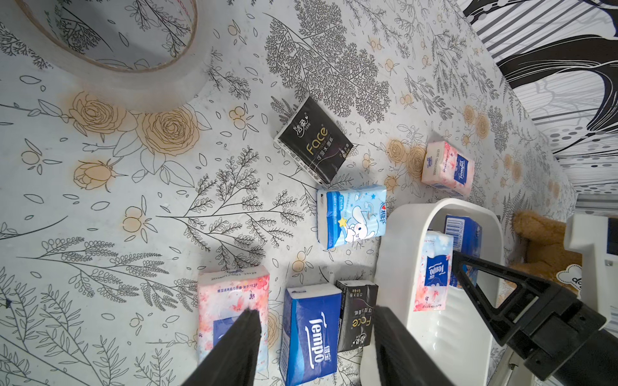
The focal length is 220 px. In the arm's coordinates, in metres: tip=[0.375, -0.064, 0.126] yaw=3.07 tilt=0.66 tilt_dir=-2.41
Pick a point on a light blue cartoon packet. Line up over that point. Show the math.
Light blue cartoon packet: at (352, 209)
Spot straight below the gripper: (252, 252)
Offset right in the image ≈ 0.089 m
Offset up in the image ≈ 0.034 m
Image right, in the arm's axes = (cos(yaw), sin(yaw)) = (cos(3.07), sin(3.07)) = (-0.997, 0.072)
Image up, in the arm's axes = (-sin(yaw), cos(yaw)) = (-0.072, -0.997)
Move = offset right × image right + offset up × image up = 0.089 × (-0.997, 0.072) + 0.034 × (-0.072, -0.997) = (-0.091, -0.027) m
Goal = tip + move = (0.375, -0.064) + (-0.091, -0.027) = (0.284, -0.091) m
Length of the move = √((-0.091)² + (-0.027)²) = 0.095 m
Lined up to begin with (within 0.02 m)? 0.095 ≥ 0.02, so no
